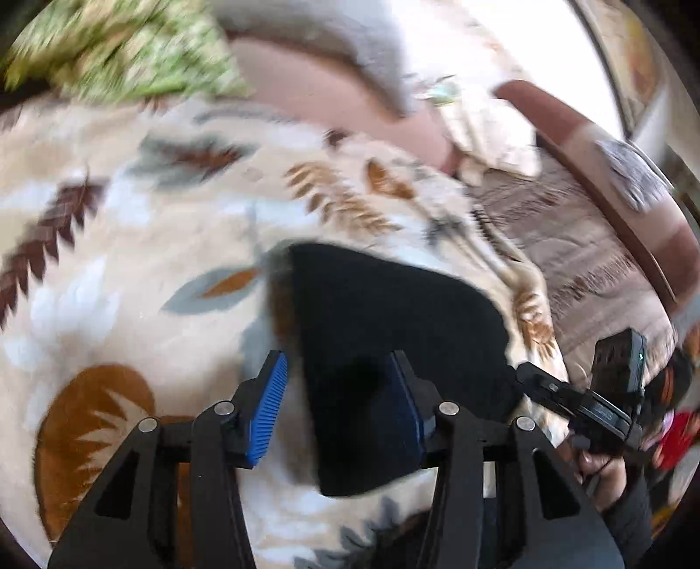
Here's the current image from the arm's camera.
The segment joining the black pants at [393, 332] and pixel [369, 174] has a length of 0.333 m.
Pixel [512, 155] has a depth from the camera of 0.581 m.
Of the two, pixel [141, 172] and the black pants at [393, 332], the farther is pixel [141, 172].
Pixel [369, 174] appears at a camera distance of 0.419 m.
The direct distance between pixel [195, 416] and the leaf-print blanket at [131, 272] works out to 0.101 m.
